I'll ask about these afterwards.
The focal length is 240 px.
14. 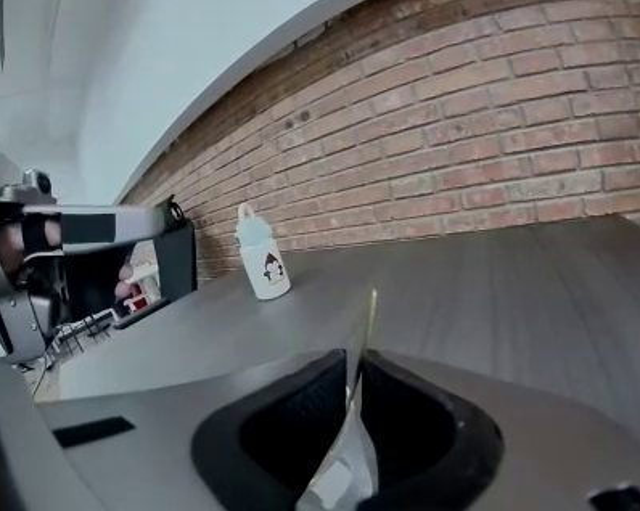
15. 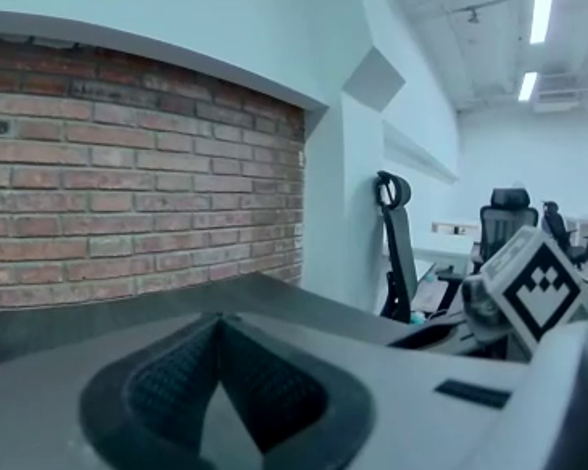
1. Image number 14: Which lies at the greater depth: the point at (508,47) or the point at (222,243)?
The more distant is the point at (222,243).
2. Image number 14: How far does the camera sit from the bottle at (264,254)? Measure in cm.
Close to 52.9 cm.
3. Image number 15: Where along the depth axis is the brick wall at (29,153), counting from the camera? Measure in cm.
About 31.3 cm from the camera.
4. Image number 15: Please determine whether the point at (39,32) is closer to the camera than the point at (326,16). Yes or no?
Yes
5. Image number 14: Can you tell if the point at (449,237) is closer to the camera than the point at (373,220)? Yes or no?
Yes
